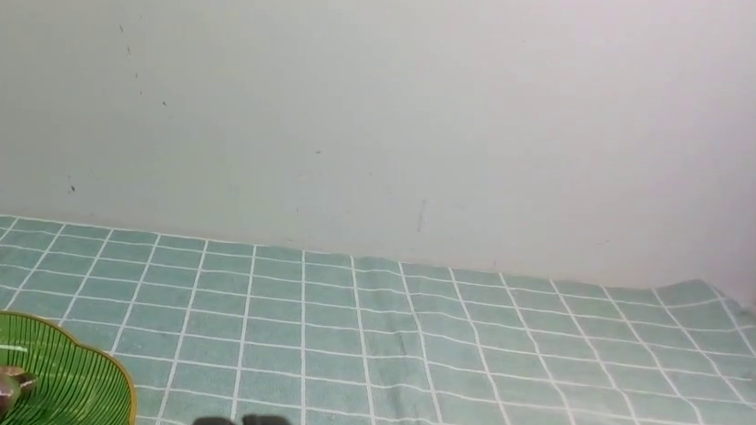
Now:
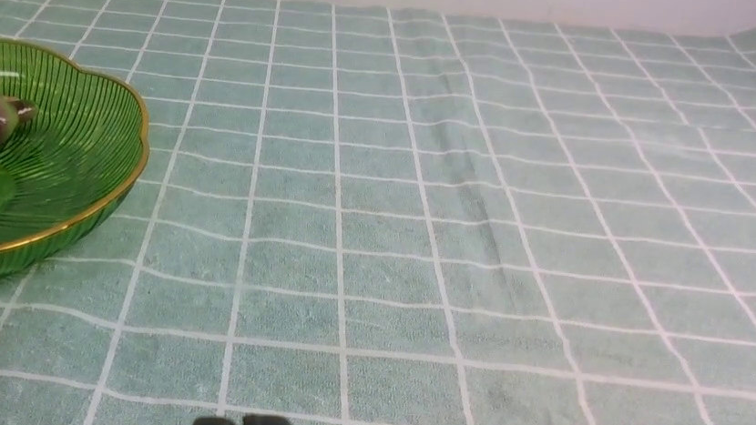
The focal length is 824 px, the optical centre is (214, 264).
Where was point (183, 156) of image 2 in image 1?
[166, 424]
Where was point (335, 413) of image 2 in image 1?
out of view
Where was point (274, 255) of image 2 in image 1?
out of view
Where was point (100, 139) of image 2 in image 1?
[94, 408]
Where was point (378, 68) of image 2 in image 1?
[342, 323]
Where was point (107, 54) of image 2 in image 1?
[100, 306]
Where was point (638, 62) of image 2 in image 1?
[573, 317]
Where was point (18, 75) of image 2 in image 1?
[22, 348]
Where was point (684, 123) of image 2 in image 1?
[612, 387]
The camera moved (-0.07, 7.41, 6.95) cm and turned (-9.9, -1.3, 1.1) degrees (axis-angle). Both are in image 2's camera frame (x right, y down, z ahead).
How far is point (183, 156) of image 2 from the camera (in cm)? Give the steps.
In image 1: (166, 424)
Lens distortion: small
Without the rotation = (166, 424) rotated by (9.9, 1.3, -1.1) degrees = (187, 280)
Shift in y = 280 − 156 = 124 px
Pixels from centre = 280 − 264 = 16 px
Depth = (focal length × move down − pixels from centre × move ahead) / shift = (824 × 7.41 − 16 × 6.95) / 124 = (6105.84 − 111.2) / 124 = 5994.64 / 124 = 48.3 cm
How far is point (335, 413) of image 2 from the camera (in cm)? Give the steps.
In image 1: out of view, so can't triangulate
Depth ≈ 32.1 cm
